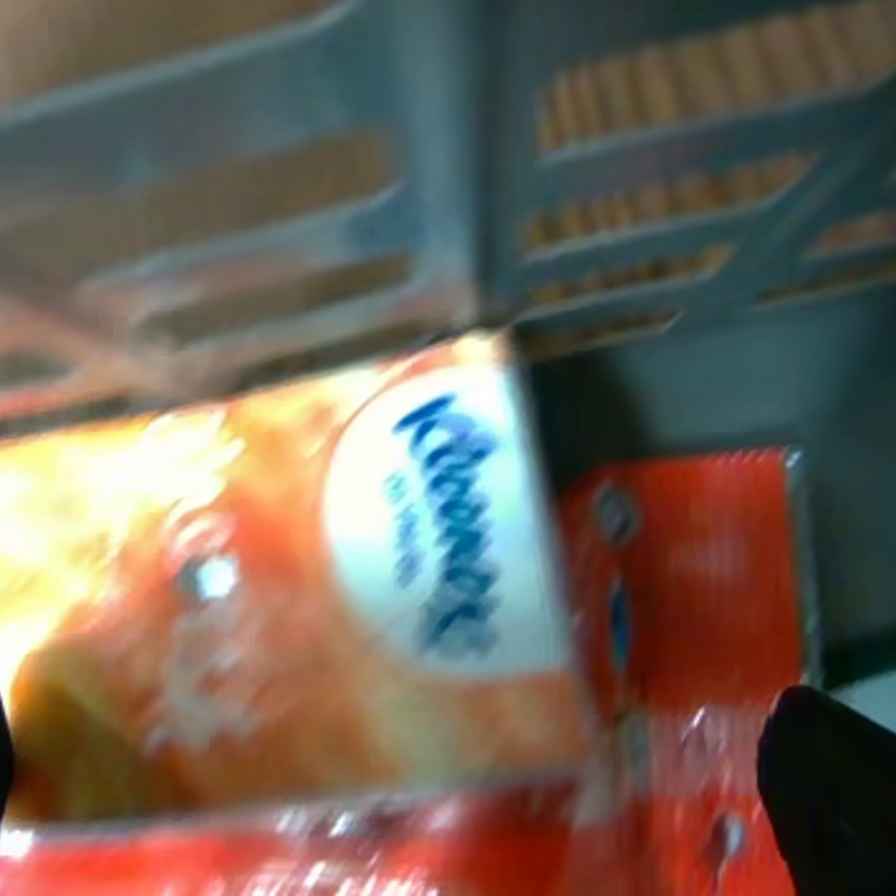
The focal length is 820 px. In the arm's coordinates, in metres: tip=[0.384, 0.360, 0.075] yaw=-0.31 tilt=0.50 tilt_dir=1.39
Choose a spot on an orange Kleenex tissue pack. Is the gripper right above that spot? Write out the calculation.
Orange Kleenex tissue pack: at (273, 634)
Going straight down, the gripper lands at: (368, 732)
Gap right in the picture ≈ -0.010 m
Gap up in the picture ≈ 0.012 m
Picture right, in the arm's axes = (cos(yaw), sin(yaw)) = (cos(-0.31), sin(-0.31)) = (0.952, -0.305)
Picture up, in the arm's axes = (-sin(yaw), cos(yaw)) = (0.305, 0.952)
Move = gap right × picture right + gap up × picture up = -0.010 × (0.952, -0.305) + 0.012 × (0.305, 0.952) = (-0.006, 0.014) m
Target = tip + move = (0.384, 0.360) + (-0.006, 0.014) = (0.378, 0.374) m
Distance to move = √((-0.006)² + 0.014²) = 0.015 m
Lined up (within 0.02 m)? 0.015 < 0.02, so yes
